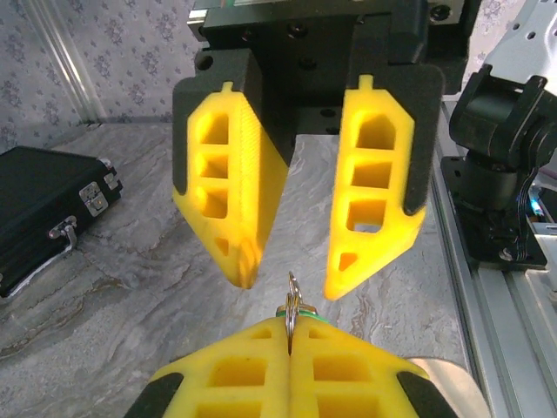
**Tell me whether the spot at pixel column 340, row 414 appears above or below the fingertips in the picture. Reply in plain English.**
The spot at pixel column 340, row 414 appears below the fingertips in the picture.

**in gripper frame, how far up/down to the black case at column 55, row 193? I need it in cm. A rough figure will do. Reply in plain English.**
For the arm to point straight at the black case at column 55, row 193, its up/down shift in the gripper frame is 8 cm down.

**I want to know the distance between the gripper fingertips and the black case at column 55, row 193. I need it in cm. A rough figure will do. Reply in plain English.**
The straight-line distance between the gripper tips and the black case at column 55, row 193 is 41 cm.

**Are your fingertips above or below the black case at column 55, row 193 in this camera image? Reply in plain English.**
In the camera image, the fingertips are below the black case at column 55, row 193.

